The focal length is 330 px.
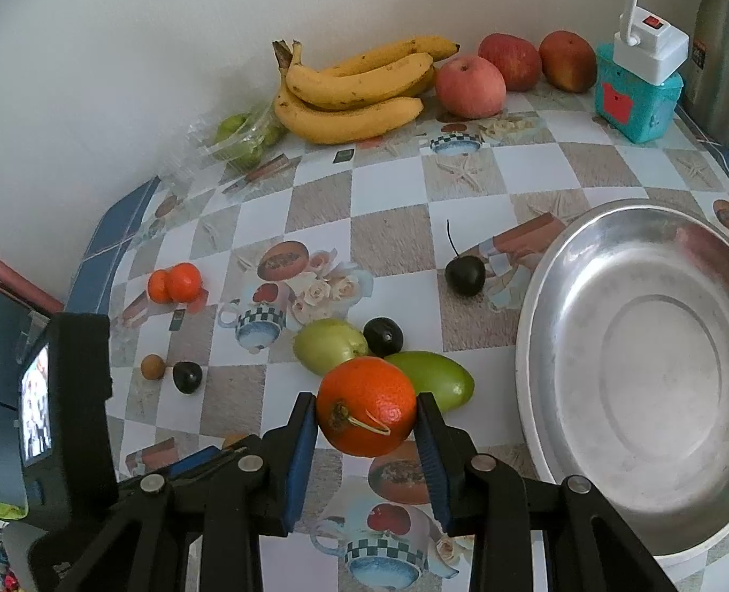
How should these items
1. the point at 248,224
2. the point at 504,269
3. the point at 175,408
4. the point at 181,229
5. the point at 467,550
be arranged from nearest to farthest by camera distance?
the point at 467,550 < the point at 504,269 < the point at 175,408 < the point at 248,224 < the point at 181,229

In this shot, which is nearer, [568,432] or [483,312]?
[568,432]

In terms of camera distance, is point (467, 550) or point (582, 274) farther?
point (582, 274)

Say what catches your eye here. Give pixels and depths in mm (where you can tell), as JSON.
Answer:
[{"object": "steel bowl", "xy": [653, 378]}, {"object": "stemmed orange tangerine", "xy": [367, 413], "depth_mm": 100}, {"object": "checkered tablecloth", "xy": [471, 175], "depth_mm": 255}]

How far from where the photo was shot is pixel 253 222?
0.320 m

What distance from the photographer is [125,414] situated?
273mm

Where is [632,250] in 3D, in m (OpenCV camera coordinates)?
(0.192, -0.037, 0.176)

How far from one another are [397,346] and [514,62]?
1.059ft

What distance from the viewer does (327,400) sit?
0.345 feet

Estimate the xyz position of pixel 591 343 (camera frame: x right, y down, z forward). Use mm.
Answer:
(143, 27, 169)

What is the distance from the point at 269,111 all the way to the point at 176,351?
0.933ft

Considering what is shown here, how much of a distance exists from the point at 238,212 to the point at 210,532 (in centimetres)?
33.9

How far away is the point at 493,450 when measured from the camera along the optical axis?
165 mm

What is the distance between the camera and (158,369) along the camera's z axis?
0.874ft

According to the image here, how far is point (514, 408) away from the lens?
171 mm

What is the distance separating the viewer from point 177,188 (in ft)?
1.436

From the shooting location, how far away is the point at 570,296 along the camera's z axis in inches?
7.15

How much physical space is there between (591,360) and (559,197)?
0.131 m
